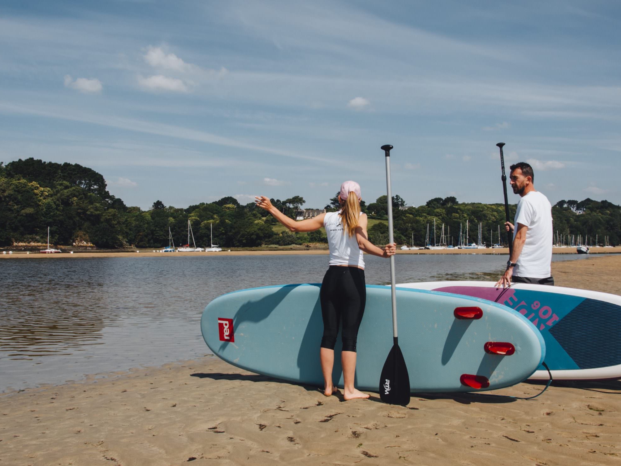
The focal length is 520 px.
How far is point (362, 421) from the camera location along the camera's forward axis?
3489 millimetres

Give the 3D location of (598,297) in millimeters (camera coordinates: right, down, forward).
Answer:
(2432, 548, 4416)

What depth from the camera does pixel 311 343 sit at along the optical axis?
4.57 m

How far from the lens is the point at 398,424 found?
3.42 metres

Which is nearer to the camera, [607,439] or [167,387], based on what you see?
[607,439]

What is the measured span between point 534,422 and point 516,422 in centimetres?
11

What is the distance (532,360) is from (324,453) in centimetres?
179

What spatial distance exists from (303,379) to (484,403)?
1.51 m

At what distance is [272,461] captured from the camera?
2.84 meters

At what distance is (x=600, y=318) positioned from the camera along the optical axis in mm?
4373

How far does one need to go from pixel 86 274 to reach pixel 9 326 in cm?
1980

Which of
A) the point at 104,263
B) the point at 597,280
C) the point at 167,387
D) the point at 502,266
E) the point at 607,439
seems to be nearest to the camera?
the point at 607,439

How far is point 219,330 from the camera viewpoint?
5123mm

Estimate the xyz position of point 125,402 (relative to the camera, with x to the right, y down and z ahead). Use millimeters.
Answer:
(-1575, 1441, 4412)

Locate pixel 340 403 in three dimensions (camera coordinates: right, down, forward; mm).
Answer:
(228, 1296, 3973)

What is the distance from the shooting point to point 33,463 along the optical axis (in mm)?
2949

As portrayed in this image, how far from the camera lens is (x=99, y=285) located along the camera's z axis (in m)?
20.8

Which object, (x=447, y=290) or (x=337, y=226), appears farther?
(x=447, y=290)

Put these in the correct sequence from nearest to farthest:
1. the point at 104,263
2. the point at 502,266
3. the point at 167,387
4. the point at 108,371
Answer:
the point at 167,387, the point at 108,371, the point at 502,266, the point at 104,263

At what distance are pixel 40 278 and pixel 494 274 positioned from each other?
2221 cm

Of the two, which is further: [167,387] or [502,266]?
[502,266]

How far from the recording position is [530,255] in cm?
451

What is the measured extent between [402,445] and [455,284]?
99.3 inches
